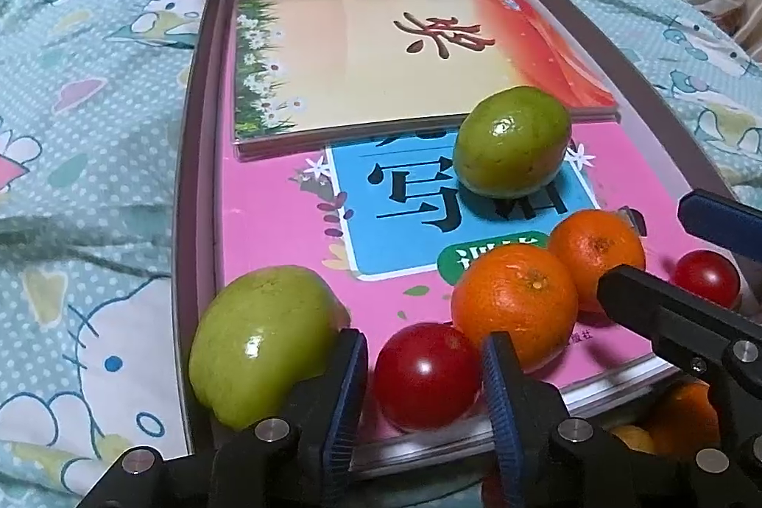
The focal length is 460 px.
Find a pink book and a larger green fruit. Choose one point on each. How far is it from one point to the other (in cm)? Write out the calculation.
Pink book: pixel (277, 239), depth ≈ 16.4 cm
Larger green fruit: pixel (512, 152), depth ≈ 16.4 cm
Offset across the image ≈ 9.3 cm
Depth offset = 16.4 - 16.4 = 0.0 cm
Straight-line distance = sqrt(offset across the image^2 + depth offset^2) = sqrt(9.3^2 + 0.0^2) = 9.3 cm
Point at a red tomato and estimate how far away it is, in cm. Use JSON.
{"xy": [428, 375], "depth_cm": 11.5}
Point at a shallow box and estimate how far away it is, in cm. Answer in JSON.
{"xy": [196, 166], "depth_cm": 15.5}
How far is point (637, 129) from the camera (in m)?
0.232
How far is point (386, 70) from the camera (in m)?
0.218
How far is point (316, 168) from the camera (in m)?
0.186
